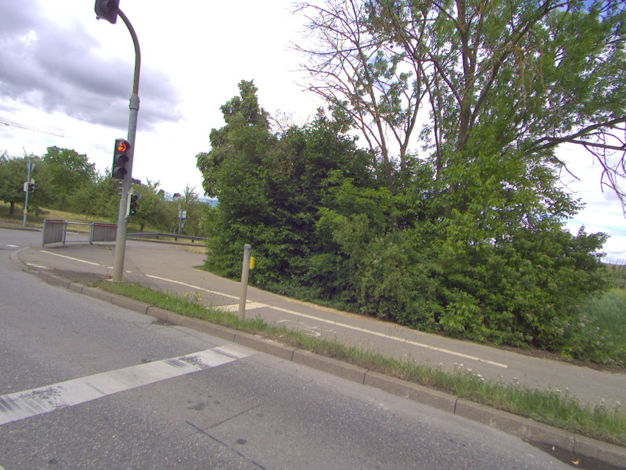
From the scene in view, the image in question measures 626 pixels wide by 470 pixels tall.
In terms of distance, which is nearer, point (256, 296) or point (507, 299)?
point (507, 299)

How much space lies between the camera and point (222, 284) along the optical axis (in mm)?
11649

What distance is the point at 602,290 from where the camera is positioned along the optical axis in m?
9.58

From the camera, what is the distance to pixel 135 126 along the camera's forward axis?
8642mm

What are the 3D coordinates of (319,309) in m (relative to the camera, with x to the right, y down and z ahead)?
(0.17, 1.89, 10.12)

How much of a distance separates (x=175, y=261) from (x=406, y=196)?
33.3 feet

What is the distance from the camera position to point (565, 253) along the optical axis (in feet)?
30.3

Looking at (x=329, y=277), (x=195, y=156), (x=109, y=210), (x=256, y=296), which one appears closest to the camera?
(x=256, y=296)

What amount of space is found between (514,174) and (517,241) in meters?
1.68

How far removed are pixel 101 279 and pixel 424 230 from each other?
26.7 ft

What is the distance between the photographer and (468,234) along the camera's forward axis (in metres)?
9.36

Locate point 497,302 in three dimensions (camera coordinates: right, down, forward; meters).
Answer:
(4.33, 1.53, 9.04)

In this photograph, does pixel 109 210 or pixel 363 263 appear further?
pixel 109 210

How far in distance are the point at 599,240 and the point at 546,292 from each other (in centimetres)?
159

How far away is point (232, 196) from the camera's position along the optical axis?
13.3 meters

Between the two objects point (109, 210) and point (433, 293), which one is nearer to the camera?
point (433, 293)

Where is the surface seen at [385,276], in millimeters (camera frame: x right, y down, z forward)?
(1823, 987, 9593)

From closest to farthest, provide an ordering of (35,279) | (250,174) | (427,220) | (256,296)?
(35,279) → (256,296) → (427,220) → (250,174)

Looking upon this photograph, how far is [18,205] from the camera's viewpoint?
137ft

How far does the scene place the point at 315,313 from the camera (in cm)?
922

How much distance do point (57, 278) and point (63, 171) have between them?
190 ft

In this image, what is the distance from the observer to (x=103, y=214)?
50843mm

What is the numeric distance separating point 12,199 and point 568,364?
148ft
